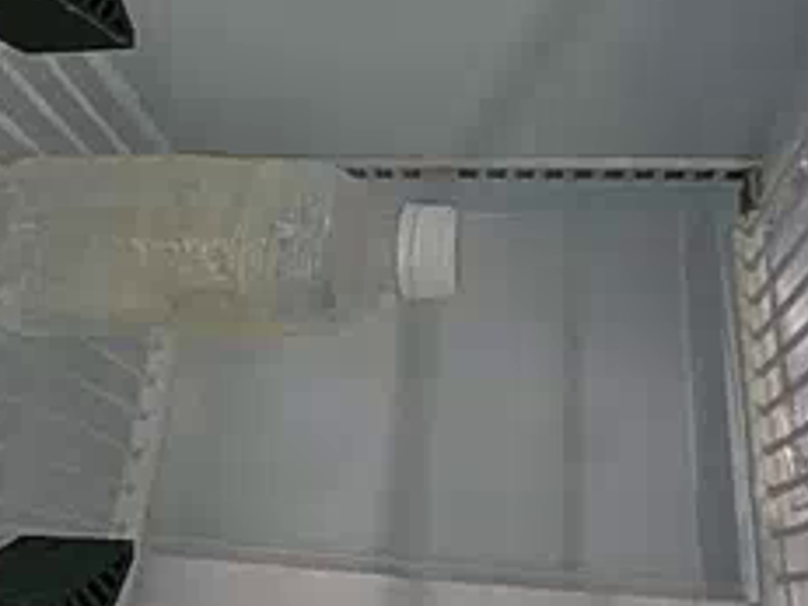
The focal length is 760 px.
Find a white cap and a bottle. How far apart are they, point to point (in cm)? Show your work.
White cap: pixel (428, 218), depth ≈ 23.6 cm
Bottle: pixel (204, 246), depth ≈ 23.0 cm
Offset in the image plane ≈ 6.8 cm
Depth offset = 23.6 - 23.0 = 0.6 cm
Straight-line distance = √(offset in the image plane² + depth offset²) = √(6.8² + 0.6²) = 6.8 cm
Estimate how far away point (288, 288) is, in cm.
22.8
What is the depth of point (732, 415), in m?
0.351
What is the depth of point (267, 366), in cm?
38.3
